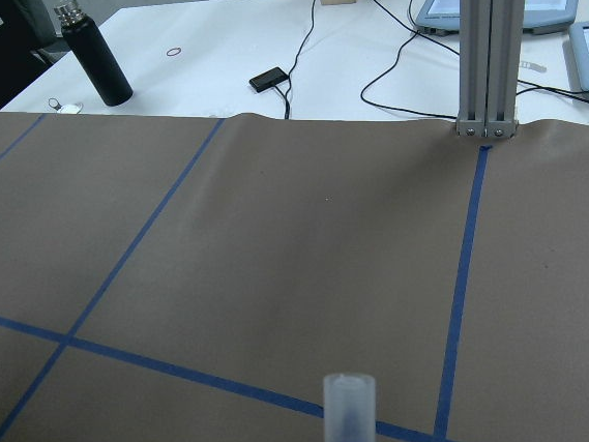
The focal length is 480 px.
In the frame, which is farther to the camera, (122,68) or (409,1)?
(122,68)

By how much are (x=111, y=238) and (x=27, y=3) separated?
188.7 centimetres

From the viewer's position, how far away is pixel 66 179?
0.760 meters

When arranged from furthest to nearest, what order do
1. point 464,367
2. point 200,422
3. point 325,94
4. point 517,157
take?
point 325,94 > point 517,157 > point 200,422 > point 464,367

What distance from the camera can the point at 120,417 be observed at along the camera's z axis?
0.457 metres

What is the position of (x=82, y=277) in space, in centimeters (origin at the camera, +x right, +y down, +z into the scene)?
(-26.3, 7.0, 60.0)

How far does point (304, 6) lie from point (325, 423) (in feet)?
4.095

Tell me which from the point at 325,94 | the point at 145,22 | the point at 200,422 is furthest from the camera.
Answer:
the point at 145,22

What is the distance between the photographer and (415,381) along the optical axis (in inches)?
16.07

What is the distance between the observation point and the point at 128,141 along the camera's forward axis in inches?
31.13

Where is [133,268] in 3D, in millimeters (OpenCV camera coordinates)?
(-197, 58, 589)

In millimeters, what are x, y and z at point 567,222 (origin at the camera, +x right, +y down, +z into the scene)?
(277, 1, 476)

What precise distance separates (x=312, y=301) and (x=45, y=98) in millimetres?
1057

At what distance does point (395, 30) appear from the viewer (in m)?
1.035

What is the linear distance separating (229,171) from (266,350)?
0.290 metres

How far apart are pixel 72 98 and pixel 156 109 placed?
28.1cm

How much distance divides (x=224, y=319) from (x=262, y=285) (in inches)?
2.13

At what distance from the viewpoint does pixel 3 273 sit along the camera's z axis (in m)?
0.642

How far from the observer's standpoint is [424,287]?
468mm

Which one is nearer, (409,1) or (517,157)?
(517,157)

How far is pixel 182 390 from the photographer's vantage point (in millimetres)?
459

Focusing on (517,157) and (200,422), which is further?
(517,157)

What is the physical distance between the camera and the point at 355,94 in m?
0.912
